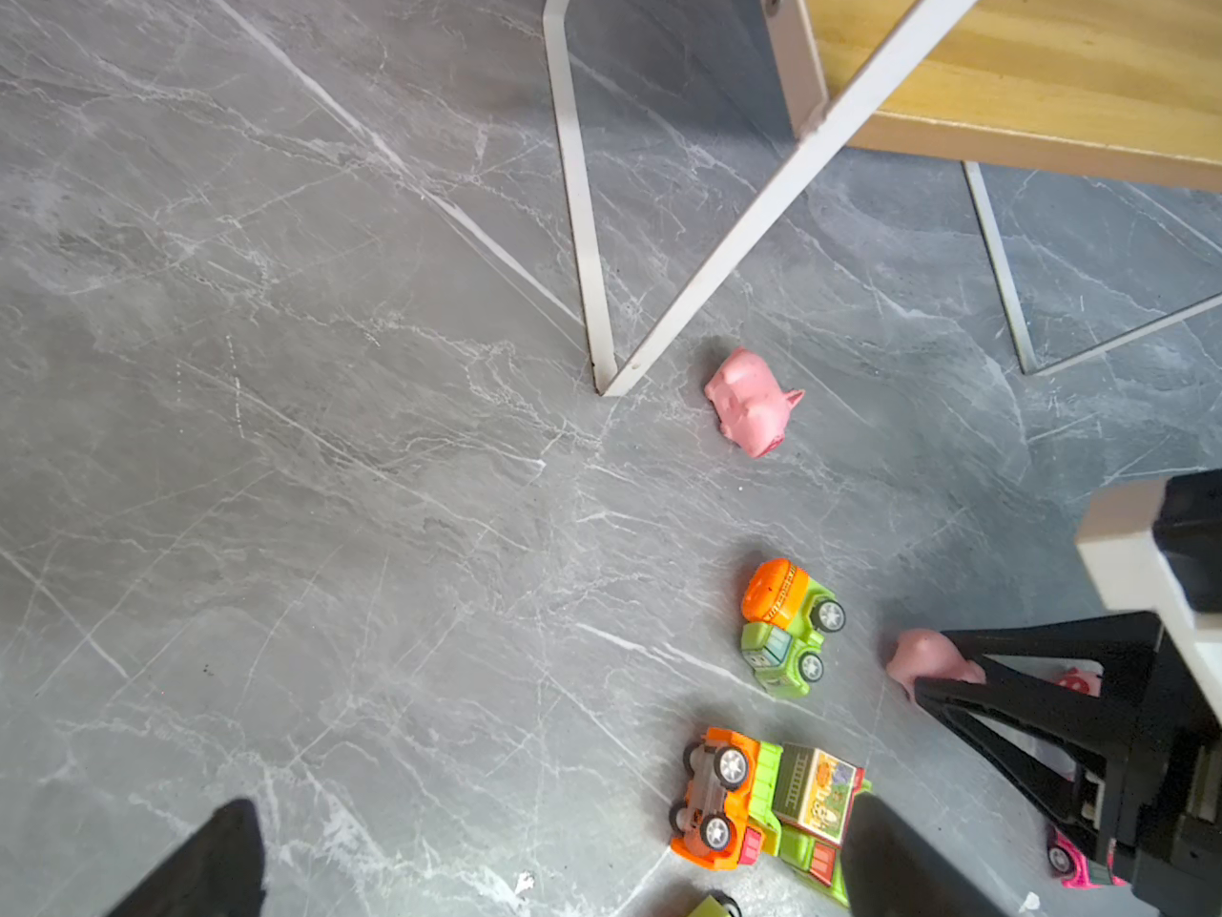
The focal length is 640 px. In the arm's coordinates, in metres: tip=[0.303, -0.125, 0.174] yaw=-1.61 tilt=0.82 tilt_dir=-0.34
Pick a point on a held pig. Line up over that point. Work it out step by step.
Held pig: at (928, 659)
Going straight down, the gripper lands at: (429, 744)
Gap right in the picture: about 0.225 m
Gap up in the picture: about 0.029 m
Picture right, in the arm's axes = (cos(yaw), sin(yaw)) = (cos(-1.61), sin(-1.61)) = (-0.039, -0.999)
Picture up, in the arm's axes = (-sin(yaw), cos(yaw)) = (0.999, -0.039)
Move = gap right * picture right + gap up * picture up = 0.225 * (-0.039, -0.999) + 0.029 * (0.999, -0.039) = (0.020, -0.226) m
Target = tip + move = (0.303, -0.125) + (0.020, -0.226) = (0.323, -0.351) m
Distance to move = sqrt(0.020^2 + (-0.226)^2) = 0.227 m
Lined up before the move (within 0.02 m)? 0.227 >= 0.02, so no
